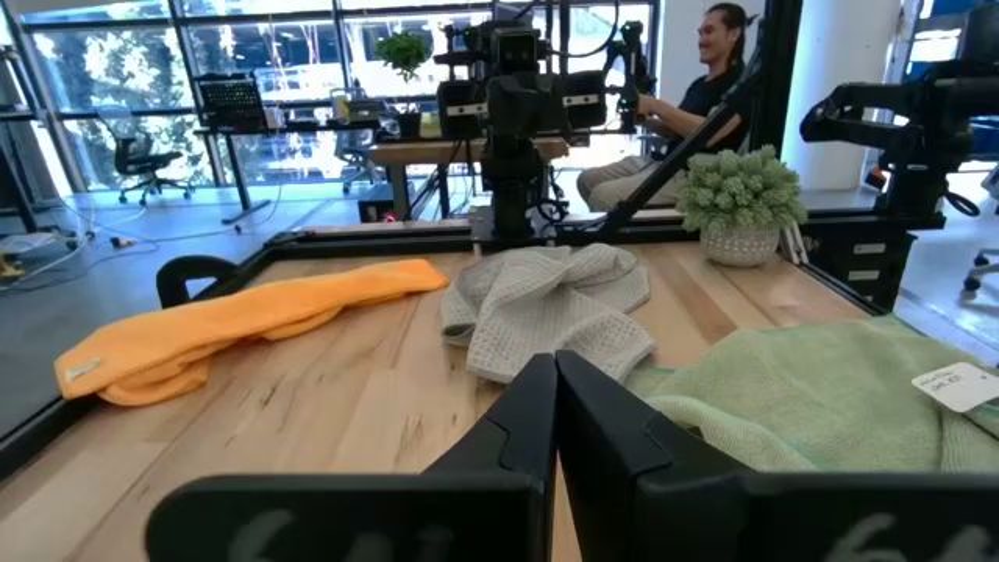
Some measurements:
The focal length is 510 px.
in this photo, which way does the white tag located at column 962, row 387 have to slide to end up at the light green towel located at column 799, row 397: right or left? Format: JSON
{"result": "left"}

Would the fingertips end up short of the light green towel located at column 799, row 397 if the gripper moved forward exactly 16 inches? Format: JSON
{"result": false}

